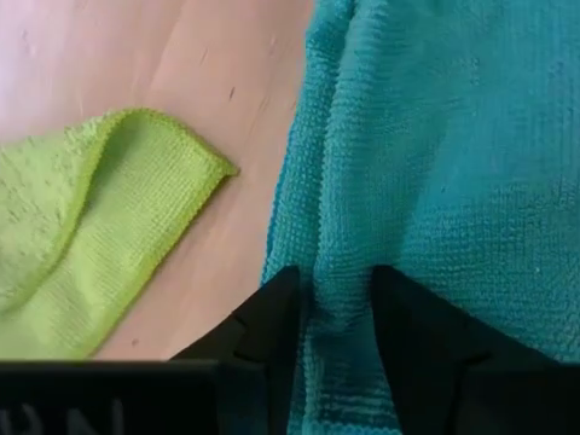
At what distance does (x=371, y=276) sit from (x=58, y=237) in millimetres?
116

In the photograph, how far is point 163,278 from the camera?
13.8 centimetres

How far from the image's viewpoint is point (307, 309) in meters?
0.10

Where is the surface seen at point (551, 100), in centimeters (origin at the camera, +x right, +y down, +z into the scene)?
(6.5, -2.9, 9.5)

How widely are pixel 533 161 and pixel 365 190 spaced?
1.65 inches

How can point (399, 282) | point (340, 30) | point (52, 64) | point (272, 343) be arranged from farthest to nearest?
point (52, 64) → point (340, 30) → point (399, 282) → point (272, 343)

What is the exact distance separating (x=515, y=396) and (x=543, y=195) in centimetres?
6.6

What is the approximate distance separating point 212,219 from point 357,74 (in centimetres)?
6.6

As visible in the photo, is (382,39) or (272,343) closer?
(272,343)

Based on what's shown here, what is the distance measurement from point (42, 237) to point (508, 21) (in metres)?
0.17

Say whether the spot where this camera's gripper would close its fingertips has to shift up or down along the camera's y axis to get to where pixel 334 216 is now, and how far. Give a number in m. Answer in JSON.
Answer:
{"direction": "up", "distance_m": 0.020}

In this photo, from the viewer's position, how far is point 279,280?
9.4cm

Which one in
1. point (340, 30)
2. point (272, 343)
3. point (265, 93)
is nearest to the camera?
point (272, 343)

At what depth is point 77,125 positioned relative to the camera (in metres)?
0.16

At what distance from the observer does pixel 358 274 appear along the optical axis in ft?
0.34

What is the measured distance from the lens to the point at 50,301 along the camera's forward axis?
0.477 feet

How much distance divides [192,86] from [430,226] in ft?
0.32

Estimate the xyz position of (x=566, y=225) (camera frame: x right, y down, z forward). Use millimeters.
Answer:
(67, 2, 92)

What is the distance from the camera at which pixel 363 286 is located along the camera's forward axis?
103 mm

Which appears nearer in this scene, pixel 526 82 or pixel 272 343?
pixel 272 343

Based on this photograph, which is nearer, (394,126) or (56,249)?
(394,126)

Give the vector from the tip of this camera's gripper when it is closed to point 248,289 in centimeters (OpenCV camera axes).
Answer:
(-2.6, 0.3, 1.9)

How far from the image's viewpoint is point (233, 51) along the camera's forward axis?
0.14 m

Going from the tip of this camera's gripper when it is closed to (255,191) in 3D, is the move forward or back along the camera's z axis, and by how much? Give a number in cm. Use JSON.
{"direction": "forward", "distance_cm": 2.2}

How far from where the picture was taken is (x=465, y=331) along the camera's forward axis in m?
0.07

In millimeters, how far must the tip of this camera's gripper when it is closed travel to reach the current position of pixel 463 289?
33

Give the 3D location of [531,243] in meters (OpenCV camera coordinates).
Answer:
(0.059, 0.006, 0.093)
